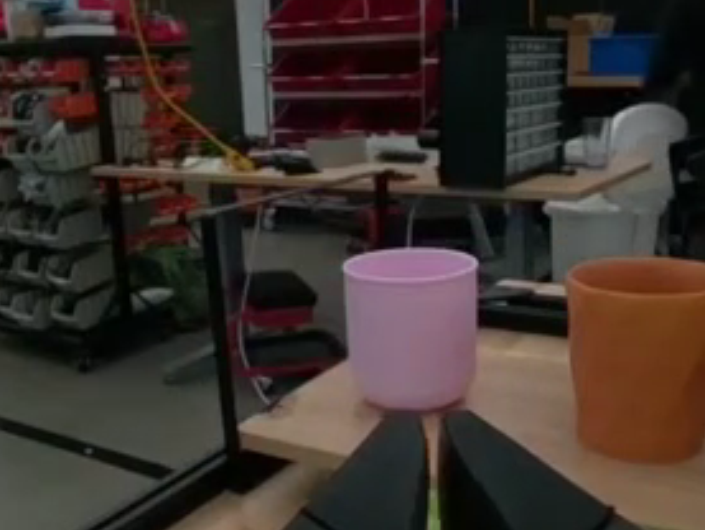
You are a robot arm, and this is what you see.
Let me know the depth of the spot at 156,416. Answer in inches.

98.5 in

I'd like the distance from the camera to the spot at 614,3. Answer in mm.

3864 mm

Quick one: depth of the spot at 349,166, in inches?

98.4 in

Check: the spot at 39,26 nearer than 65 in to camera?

no

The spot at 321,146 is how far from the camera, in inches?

103.2 in

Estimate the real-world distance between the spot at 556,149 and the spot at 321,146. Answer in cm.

73.7 cm

